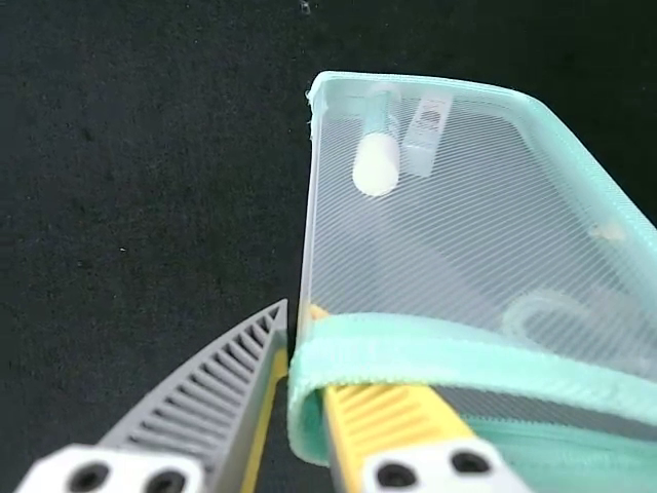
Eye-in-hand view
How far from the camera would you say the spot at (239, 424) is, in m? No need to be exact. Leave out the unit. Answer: 0.09
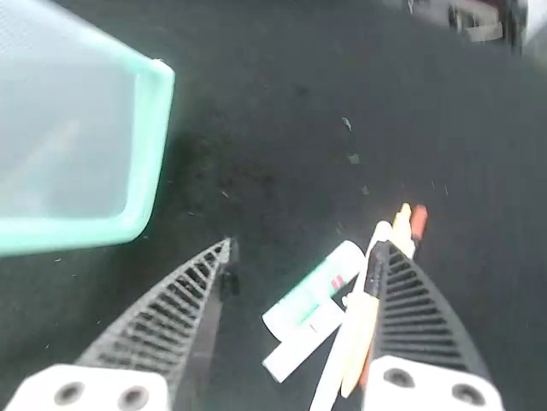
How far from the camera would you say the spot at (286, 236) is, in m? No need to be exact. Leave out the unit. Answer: 0.29
